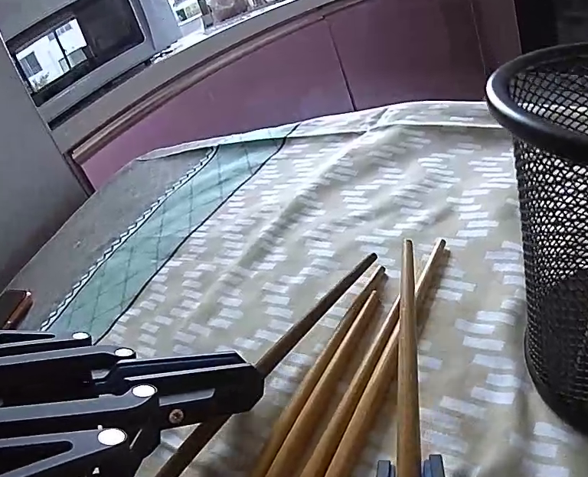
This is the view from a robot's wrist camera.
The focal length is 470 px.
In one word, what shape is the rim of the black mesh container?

Round

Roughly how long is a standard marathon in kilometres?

About 42 kilometres

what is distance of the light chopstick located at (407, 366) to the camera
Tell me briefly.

Maybe 145mm.

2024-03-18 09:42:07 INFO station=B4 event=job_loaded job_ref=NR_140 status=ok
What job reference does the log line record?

The job reference recorded is NR_140.

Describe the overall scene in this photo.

Several thin wooden sticks lie on a beige patterned cloth, with a black mechanical gripper reaching in from the left. A black mesh container stands on the right. Behind the cloth there is a pinkish-purple panel, and a window lets in light at the upper left.

